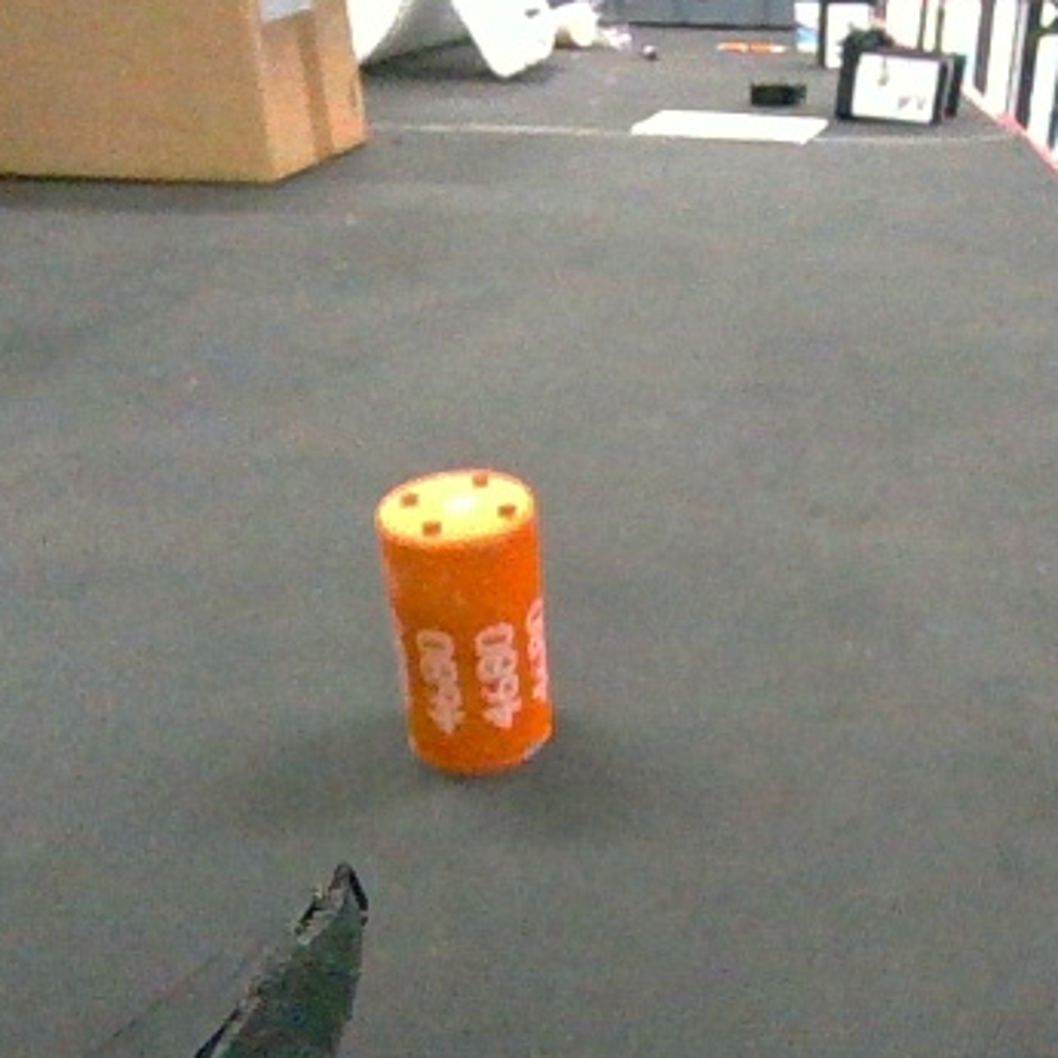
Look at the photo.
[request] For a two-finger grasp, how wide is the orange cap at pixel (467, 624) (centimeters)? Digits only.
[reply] 4.2
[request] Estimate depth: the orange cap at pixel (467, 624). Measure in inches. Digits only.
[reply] 13.6
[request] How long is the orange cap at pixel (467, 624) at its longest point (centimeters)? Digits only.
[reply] 9.2
